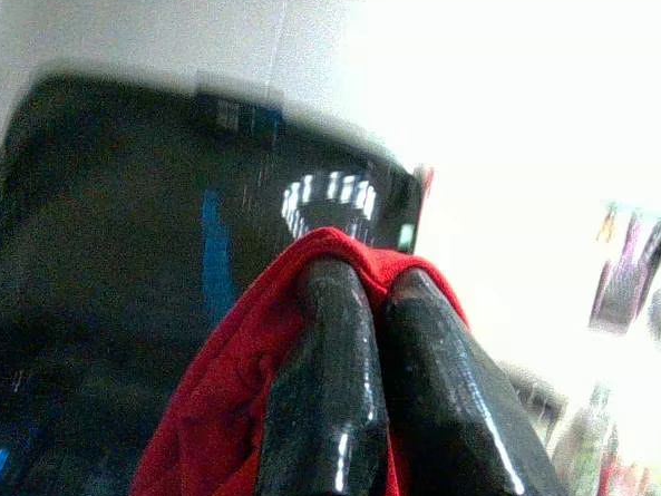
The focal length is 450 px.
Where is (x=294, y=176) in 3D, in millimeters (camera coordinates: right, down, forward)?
(-45, -88, 555)

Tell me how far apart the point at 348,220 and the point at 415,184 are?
0.343 ft

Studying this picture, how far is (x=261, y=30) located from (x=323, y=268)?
96.0 cm

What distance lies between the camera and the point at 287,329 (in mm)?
96

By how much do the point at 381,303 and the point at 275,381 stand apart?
0.088ft

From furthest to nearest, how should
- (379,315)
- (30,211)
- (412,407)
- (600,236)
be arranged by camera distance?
(600,236)
(30,211)
(379,315)
(412,407)

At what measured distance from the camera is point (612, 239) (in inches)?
37.80

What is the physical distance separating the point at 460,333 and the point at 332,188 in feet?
1.63

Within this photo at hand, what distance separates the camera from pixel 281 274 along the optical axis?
0.10m

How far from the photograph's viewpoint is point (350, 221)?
54.7 cm

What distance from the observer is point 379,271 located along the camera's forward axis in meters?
0.09

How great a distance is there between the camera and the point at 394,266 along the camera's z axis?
0.09m

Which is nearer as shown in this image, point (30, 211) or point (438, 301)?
point (438, 301)

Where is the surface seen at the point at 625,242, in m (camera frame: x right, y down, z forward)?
(0.637, -0.012, 0.962)

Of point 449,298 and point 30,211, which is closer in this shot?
point 449,298

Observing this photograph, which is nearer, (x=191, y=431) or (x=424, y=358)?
(x=424, y=358)

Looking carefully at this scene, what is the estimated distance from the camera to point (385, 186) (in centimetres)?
56.7

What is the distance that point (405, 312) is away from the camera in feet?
0.24

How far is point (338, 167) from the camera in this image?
56.9 centimetres

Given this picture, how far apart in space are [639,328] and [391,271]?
1.10 metres

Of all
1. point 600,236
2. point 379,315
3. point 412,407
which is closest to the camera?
point 412,407

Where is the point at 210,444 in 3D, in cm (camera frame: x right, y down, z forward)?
(-2.8, 4.5, 10.2)

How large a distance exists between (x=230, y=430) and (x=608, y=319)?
1060mm
